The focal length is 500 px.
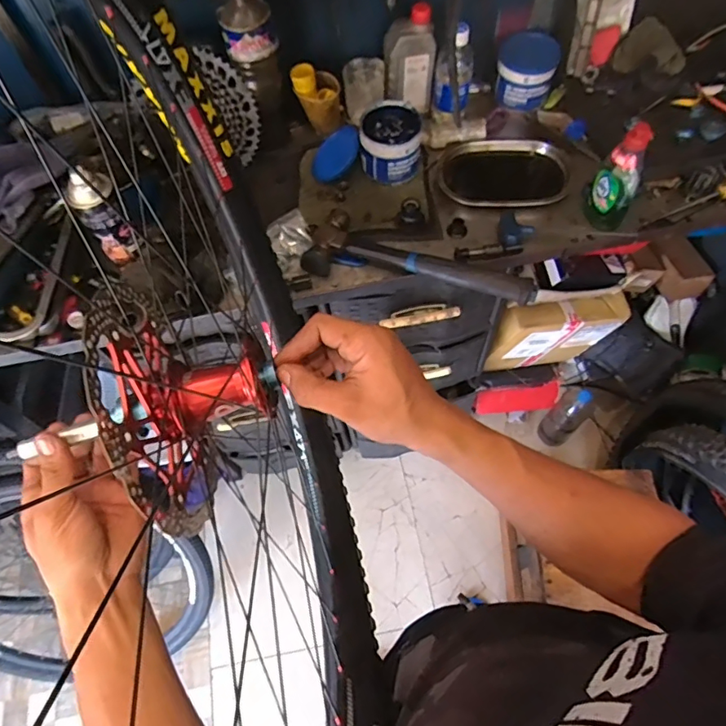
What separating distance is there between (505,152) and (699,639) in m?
0.777

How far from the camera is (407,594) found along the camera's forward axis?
1.381m

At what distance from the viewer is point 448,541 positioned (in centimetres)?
139.7

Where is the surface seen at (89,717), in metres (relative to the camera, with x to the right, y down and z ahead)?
(-0.189, 0.244, 0.346)

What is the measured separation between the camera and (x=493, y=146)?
33.15 inches

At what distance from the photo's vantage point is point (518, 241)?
0.765 meters

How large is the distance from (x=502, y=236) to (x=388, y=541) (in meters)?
0.973

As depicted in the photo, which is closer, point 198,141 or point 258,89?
point 198,141

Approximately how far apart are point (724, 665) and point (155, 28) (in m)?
0.581

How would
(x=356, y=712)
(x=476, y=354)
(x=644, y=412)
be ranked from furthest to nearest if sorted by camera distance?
(x=644, y=412)
(x=476, y=354)
(x=356, y=712)

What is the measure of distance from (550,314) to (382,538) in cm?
78.5

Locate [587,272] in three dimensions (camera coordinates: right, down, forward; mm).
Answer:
(483, -195, 1077)

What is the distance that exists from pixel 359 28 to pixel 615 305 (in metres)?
0.775

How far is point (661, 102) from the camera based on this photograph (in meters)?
0.836

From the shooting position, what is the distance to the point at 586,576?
1.319ft

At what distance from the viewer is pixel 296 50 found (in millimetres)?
851

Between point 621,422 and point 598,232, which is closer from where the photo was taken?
point 598,232

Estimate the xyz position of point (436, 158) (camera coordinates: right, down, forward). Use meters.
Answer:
(0.131, -0.366, 0.899)

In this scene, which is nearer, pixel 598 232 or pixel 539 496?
pixel 539 496

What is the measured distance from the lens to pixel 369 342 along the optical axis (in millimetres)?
360

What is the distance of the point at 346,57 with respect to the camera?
2.897 ft

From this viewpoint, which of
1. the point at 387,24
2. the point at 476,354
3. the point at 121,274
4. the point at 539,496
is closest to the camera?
the point at 539,496

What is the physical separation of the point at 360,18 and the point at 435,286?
1.504 feet
